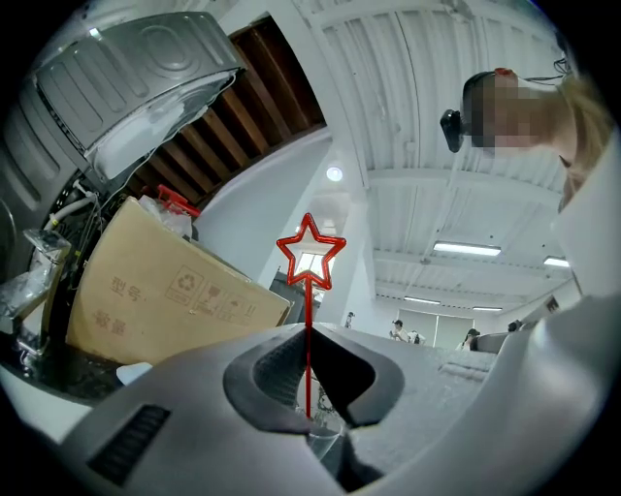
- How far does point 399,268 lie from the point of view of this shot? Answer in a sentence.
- The camera is separated from point 399,268 by 11.2 feet.
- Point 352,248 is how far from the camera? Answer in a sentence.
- From the lens, point 352,248 is about 5.1 feet away.
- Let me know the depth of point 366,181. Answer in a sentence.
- The z-distance from the camera to point 366,181 is 5.2 feet.
